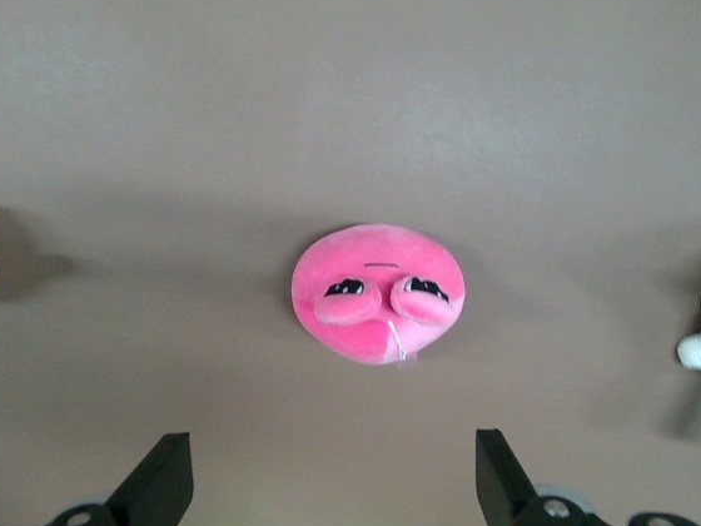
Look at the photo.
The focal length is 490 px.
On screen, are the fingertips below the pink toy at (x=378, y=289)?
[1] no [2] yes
2
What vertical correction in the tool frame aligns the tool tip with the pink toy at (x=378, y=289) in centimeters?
up 0.3 cm
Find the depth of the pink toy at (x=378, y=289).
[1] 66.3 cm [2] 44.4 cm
2
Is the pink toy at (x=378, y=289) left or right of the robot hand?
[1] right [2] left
1
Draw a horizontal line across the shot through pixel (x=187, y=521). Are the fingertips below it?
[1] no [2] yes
1
